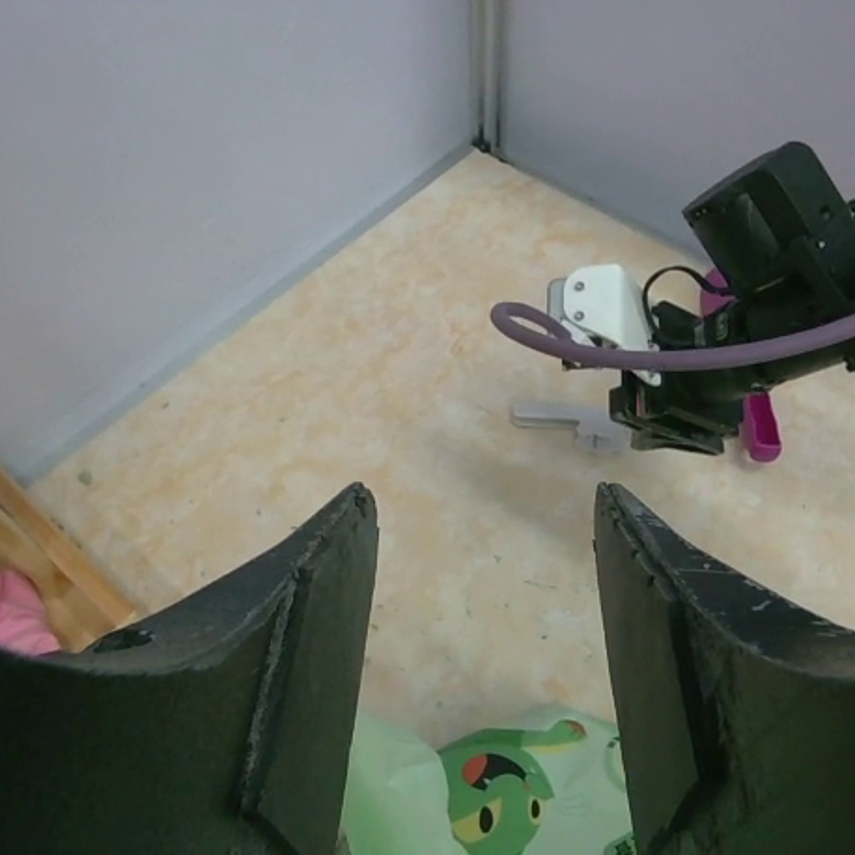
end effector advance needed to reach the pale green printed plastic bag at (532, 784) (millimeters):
7
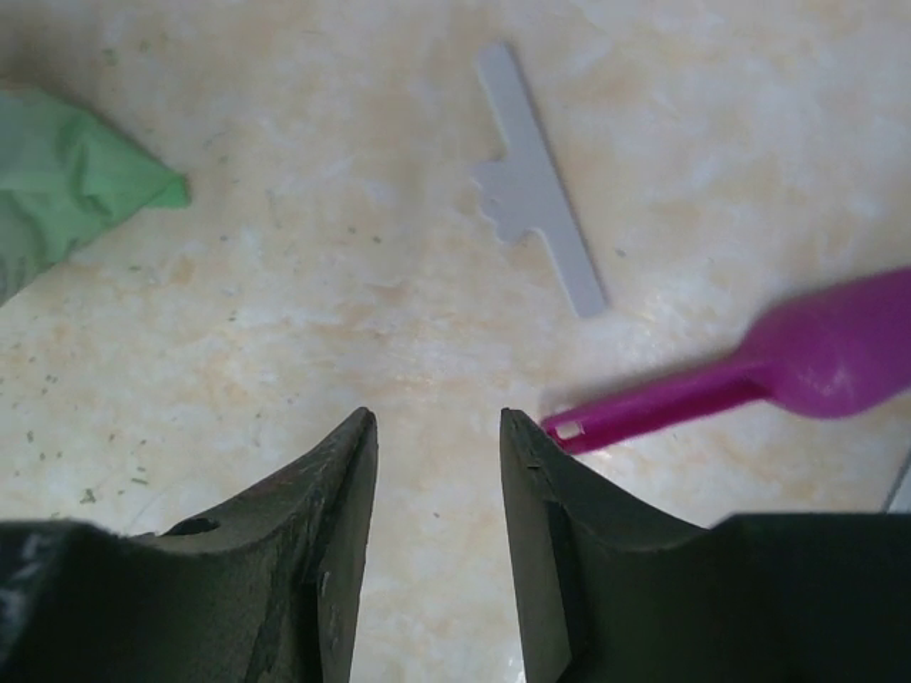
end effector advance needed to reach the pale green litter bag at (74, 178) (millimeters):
192
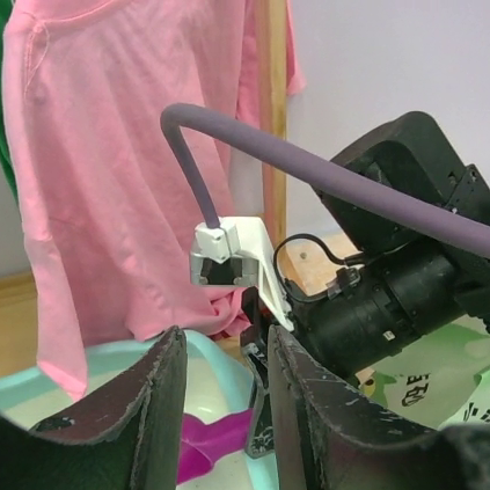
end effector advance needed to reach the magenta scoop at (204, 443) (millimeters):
48
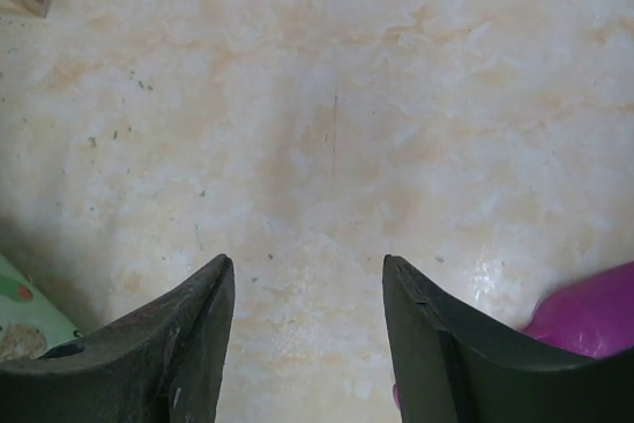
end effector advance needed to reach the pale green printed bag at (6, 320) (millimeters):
68
